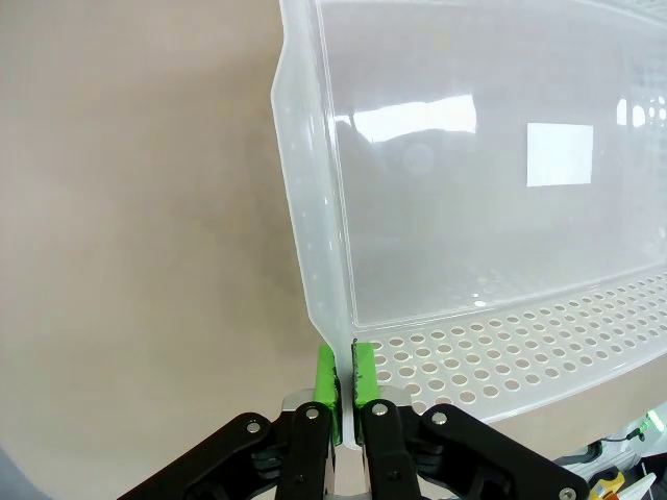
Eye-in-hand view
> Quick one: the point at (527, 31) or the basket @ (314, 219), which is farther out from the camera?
The point at (527, 31).
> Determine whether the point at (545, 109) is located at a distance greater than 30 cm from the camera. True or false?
false
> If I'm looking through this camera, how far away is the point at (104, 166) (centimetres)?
The point at (104, 166) sits about 16.2 cm away.
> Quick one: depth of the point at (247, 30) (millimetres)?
Somewhere near 146 mm.
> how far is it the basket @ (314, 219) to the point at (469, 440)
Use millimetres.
75 mm
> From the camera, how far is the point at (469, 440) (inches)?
That's 3.4 in.
